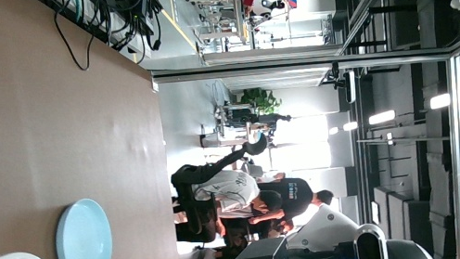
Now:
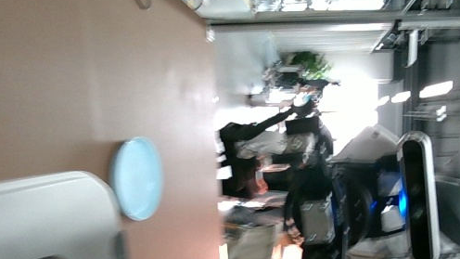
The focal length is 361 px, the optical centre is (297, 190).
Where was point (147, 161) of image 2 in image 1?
[96, 221]
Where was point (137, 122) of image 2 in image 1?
[82, 182]
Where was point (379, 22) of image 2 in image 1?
[320, 63]
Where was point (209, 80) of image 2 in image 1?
[157, 130]
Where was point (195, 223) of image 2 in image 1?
out of view
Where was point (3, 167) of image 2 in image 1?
out of view
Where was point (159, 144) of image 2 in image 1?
[108, 201]
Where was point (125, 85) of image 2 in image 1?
[67, 148]
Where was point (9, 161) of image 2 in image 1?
out of view
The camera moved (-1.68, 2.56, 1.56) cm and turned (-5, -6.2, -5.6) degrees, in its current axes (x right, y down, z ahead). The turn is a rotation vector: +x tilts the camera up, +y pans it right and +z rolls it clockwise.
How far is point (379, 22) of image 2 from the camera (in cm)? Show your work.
In image 1: (320, 63)
Lens distortion: small
Without the rotation = (320, 63) rotated by (5, 6.2, 5.6) degrees = (376, 29)
Disparity in y = 29 - 22 = 7 px, too small to triangulate
Depth by eye ≈ 129.8 cm
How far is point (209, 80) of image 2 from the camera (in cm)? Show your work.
In image 1: (157, 130)
Lens distortion: small
Without the rotation = (157, 130) rotated by (5, 6.2, 5.6) degrees = (206, 88)
Disparity in y = 88 - 80 = 8 px, too small to triangulate
Depth by eye ≈ 137.1 cm
